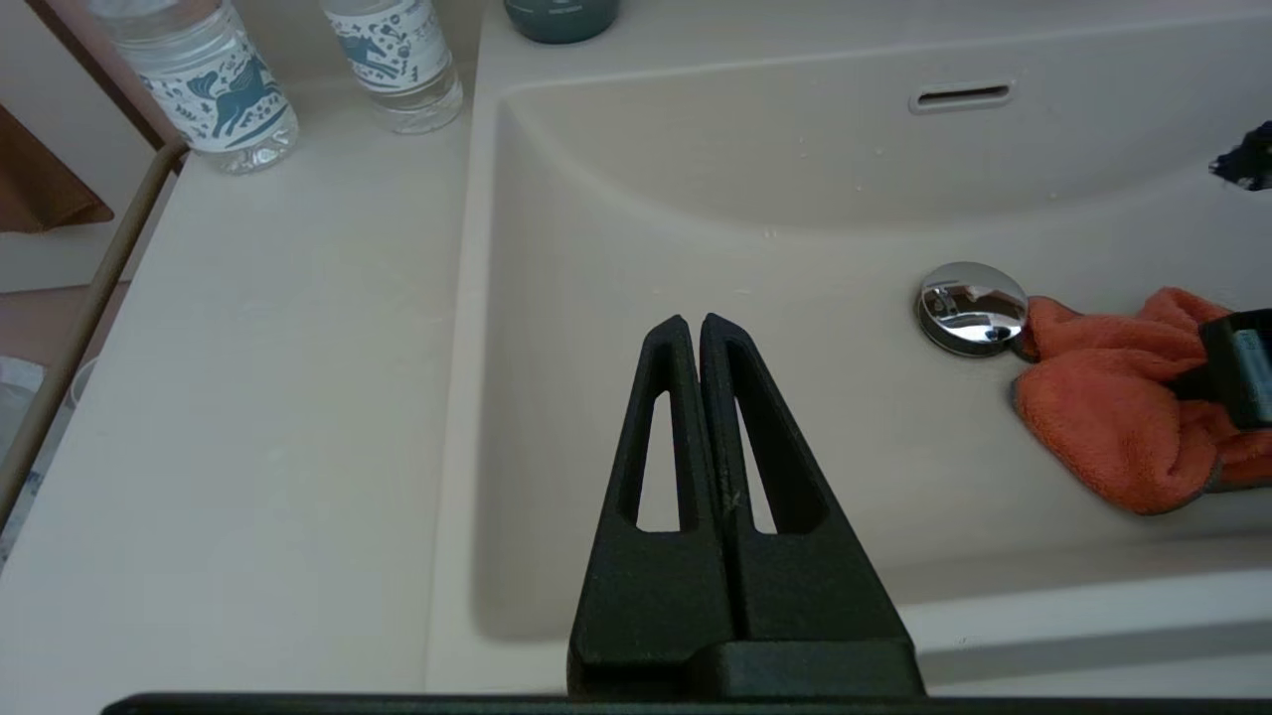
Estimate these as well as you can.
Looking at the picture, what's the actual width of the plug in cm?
6.8
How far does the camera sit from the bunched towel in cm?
35.1
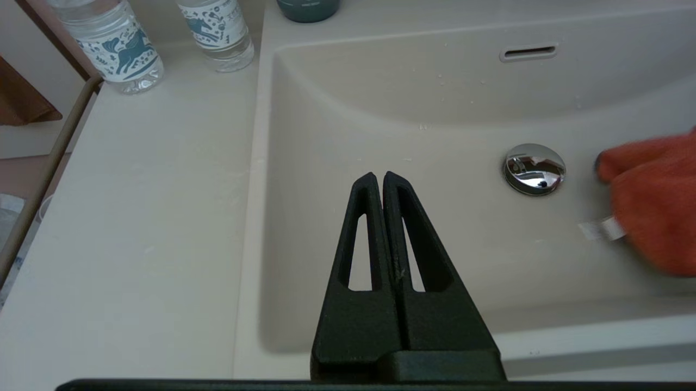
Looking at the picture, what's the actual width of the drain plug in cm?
6.7
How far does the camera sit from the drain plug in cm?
41.0
